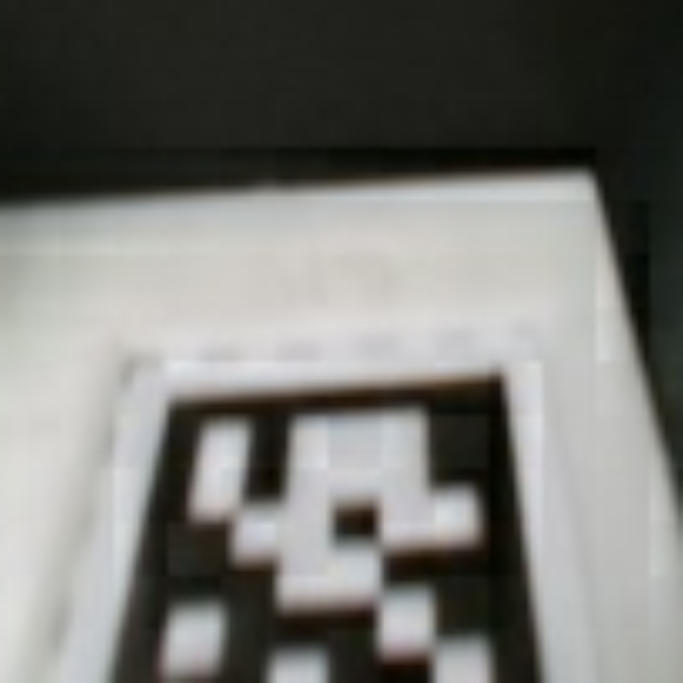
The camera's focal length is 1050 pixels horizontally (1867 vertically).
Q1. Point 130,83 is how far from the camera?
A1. Around 79 millimeters.

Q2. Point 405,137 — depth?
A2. Around 80 millimeters.

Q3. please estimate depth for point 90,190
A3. Around 82 millimeters.

